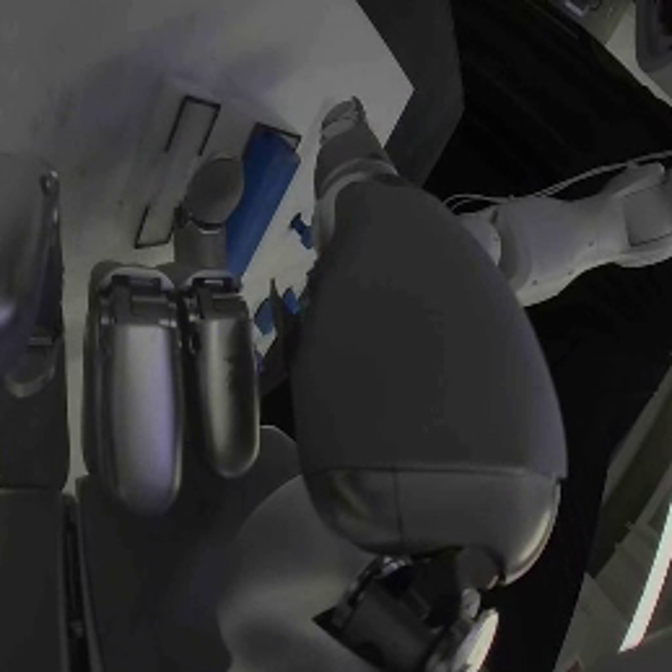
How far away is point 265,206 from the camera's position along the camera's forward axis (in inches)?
5.91

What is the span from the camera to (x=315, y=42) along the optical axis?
5.82 inches

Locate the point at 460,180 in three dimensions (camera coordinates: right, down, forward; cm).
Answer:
(48.2, -43.8, 123.4)

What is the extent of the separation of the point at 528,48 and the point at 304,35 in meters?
1.362

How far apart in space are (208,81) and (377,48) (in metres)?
0.145

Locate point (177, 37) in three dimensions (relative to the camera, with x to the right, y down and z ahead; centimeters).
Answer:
(-5.0, -7.7, 8.7)

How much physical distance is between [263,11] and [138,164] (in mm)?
71

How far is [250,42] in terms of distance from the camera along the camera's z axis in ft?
0.377

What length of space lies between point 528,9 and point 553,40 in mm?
134

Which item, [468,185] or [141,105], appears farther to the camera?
[468,185]

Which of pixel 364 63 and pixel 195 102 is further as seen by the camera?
pixel 364 63

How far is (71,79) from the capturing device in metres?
0.066

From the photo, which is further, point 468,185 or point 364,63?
point 468,185

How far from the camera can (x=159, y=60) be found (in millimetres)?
87

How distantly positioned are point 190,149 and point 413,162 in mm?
439

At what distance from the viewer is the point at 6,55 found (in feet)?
0.152

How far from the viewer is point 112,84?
0.258ft

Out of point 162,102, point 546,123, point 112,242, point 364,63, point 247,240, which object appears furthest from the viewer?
point 546,123

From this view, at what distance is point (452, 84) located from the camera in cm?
44.3

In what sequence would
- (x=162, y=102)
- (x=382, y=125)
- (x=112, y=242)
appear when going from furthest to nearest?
(x=382, y=125), (x=112, y=242), (x=162, y=102)

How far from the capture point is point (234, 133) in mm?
140

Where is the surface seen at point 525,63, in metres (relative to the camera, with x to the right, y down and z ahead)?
(0.751, -0.737, 1.055)
